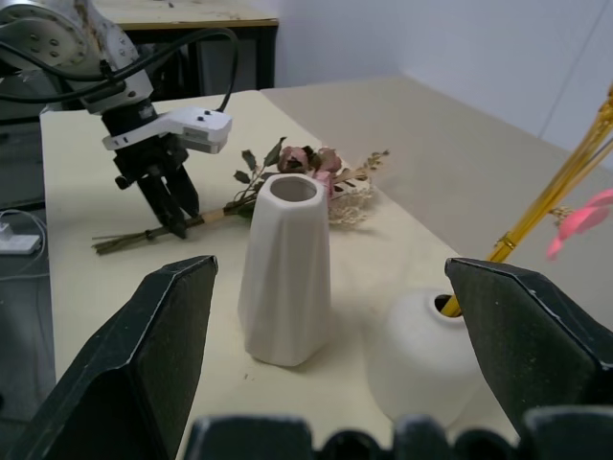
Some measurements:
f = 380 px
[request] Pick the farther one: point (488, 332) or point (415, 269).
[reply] point (415, 269)
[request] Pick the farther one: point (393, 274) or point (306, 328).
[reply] point (393, 274)
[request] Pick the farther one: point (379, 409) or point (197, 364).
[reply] point (379, 409)
